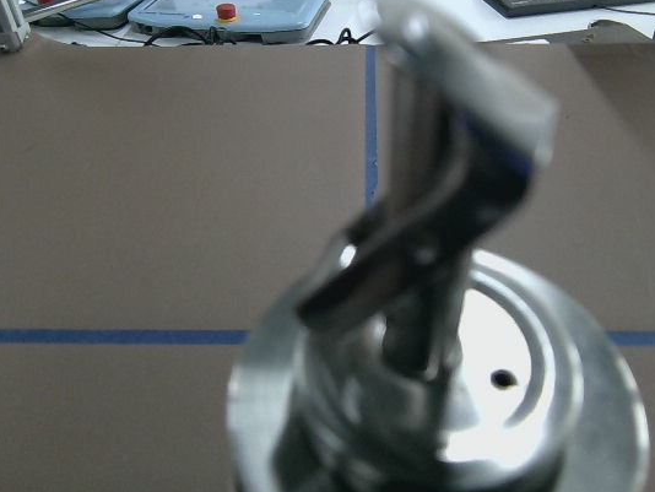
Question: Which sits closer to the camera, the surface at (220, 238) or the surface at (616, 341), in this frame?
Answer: the surface at (616, 341)

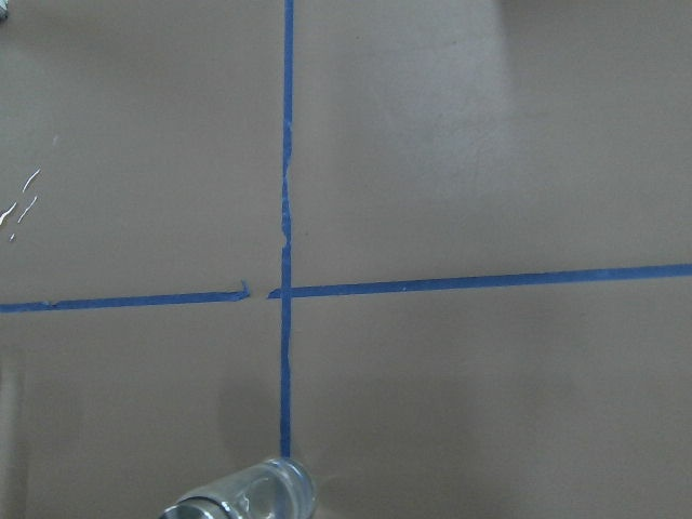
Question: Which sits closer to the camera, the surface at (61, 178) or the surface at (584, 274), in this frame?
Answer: the surface at (584, 274)

